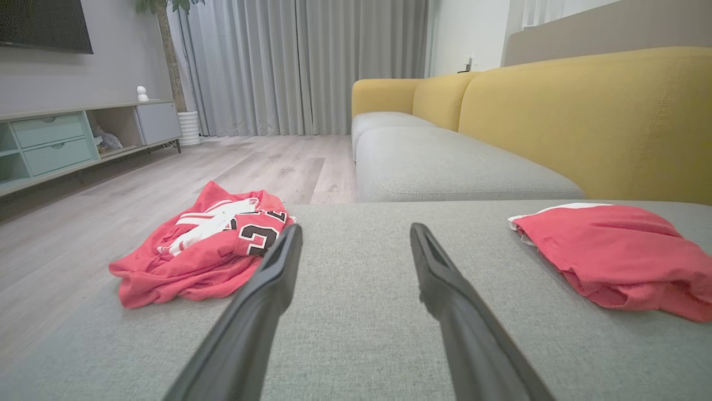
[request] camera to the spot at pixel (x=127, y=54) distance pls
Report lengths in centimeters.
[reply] ~240.6cm
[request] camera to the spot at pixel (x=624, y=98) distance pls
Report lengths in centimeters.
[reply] ~62.5cm
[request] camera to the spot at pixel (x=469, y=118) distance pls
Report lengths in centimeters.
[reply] ~149.4cm
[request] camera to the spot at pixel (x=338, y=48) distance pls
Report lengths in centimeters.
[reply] ~338.4cm
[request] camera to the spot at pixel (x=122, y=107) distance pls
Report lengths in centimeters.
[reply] ~209.9cm
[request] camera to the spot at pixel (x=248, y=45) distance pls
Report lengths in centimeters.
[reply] ~333.2cm
